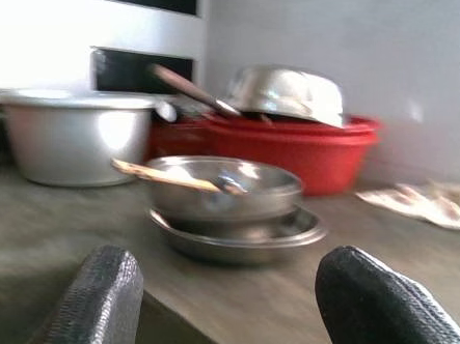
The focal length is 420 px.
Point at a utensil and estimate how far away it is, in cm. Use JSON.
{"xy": [279, 240], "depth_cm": 37.1}
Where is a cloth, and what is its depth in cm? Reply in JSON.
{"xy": [453, 206], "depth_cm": 59.3}
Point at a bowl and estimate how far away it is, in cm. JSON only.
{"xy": [283, 194], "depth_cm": 38.3}
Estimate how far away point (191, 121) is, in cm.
73.2
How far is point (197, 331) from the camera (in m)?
0.28
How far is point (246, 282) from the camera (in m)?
0.35
